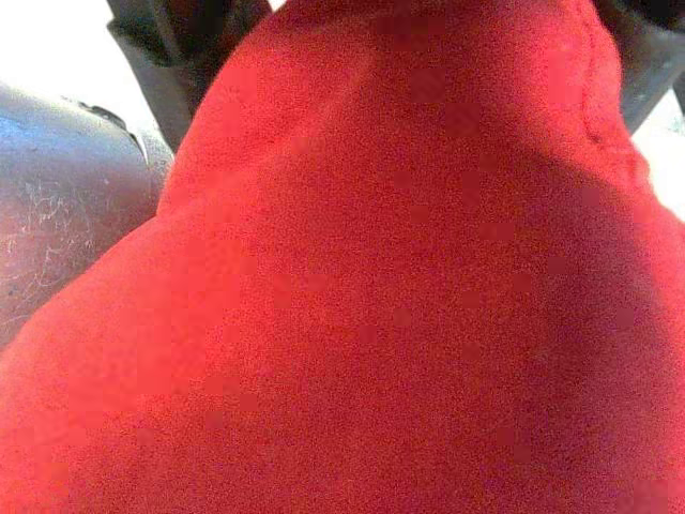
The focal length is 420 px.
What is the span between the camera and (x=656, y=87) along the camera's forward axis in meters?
0.062

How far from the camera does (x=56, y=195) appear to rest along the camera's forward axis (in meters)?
0.102

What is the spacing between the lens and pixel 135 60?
56 mm

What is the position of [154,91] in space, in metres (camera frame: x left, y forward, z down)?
(0.027, 0.059, -0.024)

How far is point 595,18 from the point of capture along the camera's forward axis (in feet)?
0.183

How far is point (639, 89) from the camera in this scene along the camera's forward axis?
60mm

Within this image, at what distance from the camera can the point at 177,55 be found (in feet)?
0.186

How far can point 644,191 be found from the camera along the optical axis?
0.057 meters

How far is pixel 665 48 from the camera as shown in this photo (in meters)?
0.061

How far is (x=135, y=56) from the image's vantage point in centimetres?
5.6

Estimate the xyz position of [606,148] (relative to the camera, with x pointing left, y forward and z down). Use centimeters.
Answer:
(-3.5, 5.6, -1.5)
